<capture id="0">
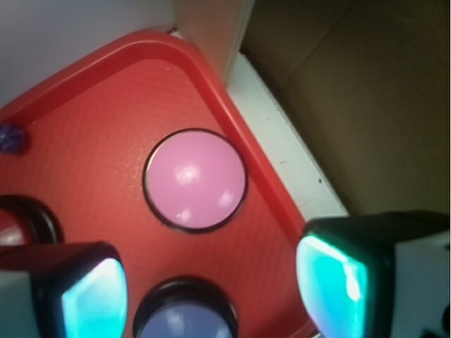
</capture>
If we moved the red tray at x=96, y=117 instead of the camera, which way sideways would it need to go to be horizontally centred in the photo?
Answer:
right
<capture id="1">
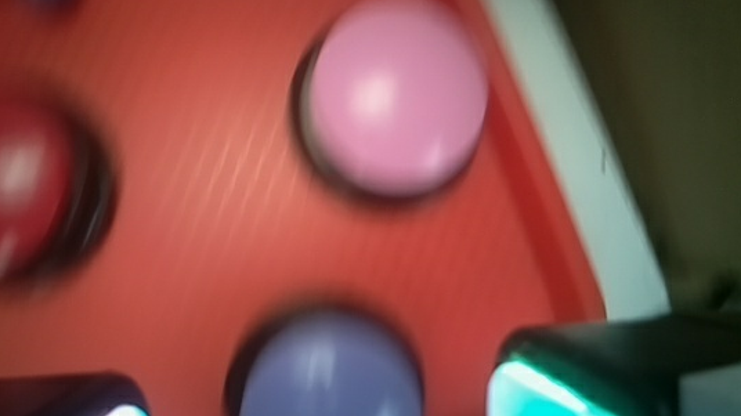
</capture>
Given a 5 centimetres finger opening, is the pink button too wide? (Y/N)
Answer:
Y
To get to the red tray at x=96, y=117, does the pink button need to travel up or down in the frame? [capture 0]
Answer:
up
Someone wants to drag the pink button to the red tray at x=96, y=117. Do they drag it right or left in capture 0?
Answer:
left
